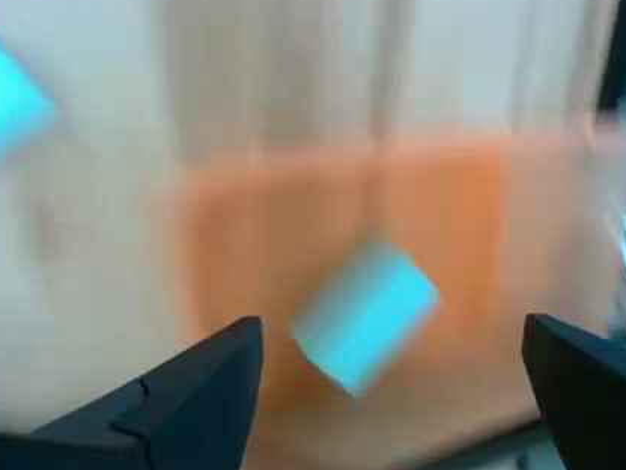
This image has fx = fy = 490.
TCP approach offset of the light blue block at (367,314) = 3.8 inches
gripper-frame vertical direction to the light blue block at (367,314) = down
